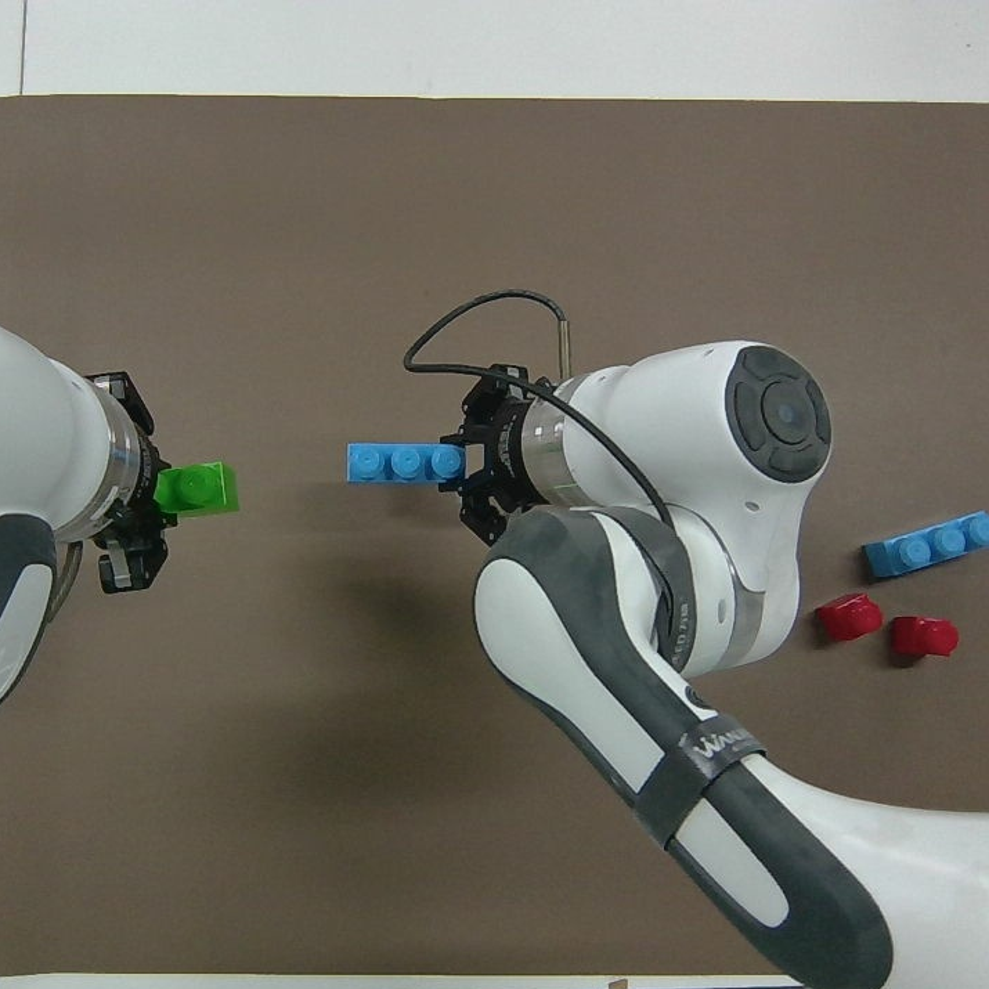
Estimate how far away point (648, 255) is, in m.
0.884
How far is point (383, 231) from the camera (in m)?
0.886
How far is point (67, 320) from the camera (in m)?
0.879
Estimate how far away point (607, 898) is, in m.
0.815
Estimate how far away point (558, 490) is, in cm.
58.5
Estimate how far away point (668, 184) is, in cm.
88.9
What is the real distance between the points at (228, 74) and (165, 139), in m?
0.089
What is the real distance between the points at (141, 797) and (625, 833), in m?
0.423
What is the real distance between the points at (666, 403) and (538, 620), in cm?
12.9
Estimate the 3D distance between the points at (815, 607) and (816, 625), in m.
0.016
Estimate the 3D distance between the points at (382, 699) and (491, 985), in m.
0.259
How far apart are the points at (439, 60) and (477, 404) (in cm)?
39.6
